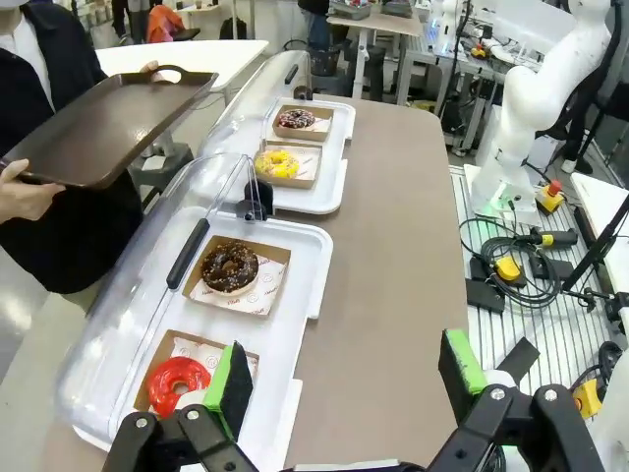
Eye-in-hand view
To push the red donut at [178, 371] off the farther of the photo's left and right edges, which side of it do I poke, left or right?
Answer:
left
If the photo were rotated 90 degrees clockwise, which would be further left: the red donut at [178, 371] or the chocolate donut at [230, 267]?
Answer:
the red donut
